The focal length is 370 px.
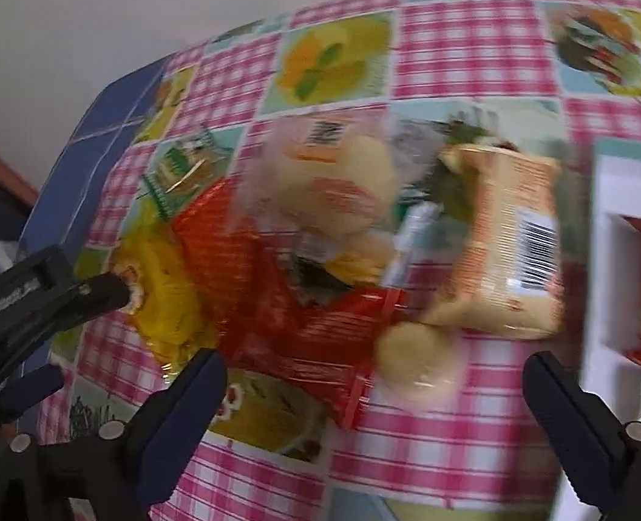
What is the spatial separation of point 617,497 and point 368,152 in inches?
5.90

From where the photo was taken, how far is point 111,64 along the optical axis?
51.1 cm

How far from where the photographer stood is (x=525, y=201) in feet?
0.484

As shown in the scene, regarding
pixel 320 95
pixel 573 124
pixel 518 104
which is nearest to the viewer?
pixel 573 124

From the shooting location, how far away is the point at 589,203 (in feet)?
0.550

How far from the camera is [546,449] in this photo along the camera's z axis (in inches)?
5.24

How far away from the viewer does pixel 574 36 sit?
20.4 cm

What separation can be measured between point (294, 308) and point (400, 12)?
287 mm

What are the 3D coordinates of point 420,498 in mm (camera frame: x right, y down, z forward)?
(43, 114, 147)

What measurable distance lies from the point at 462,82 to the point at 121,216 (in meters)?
0.327

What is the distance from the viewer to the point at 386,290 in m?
0.168

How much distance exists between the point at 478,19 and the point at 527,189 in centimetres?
19.9

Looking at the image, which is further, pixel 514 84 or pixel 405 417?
pixel 514 84

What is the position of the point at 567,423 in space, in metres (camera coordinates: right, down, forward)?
(0.059, 0.042, 0.071)

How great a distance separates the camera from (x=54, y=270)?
111mm

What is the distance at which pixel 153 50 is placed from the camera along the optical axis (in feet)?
1.547

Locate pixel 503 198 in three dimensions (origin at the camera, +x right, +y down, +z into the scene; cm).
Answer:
(8.0, -2.7, 14.8)

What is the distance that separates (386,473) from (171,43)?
1.874 ft

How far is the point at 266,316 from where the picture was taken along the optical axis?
16.1 centimetres

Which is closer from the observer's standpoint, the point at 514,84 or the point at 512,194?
the point at 512,194

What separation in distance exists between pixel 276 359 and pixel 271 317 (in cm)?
1.8

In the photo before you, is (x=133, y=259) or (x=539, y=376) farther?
(x=133, y=259)

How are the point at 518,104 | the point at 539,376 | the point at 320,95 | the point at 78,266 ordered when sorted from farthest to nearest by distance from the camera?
the point at 78,266 → the point at 320,95 → the point at 518,104 → the point at 539,376
